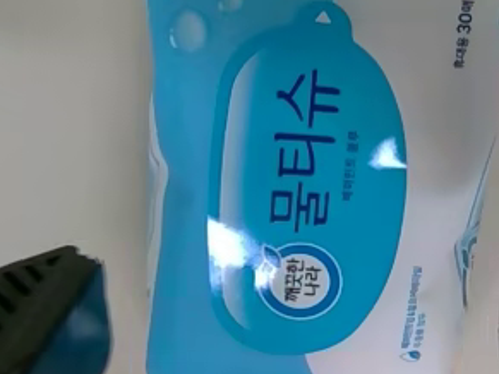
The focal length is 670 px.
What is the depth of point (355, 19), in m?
0.138
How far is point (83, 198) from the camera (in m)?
0.199
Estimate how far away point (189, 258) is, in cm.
15.4
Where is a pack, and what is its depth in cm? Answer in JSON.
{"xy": [438, 198], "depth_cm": 14.9}
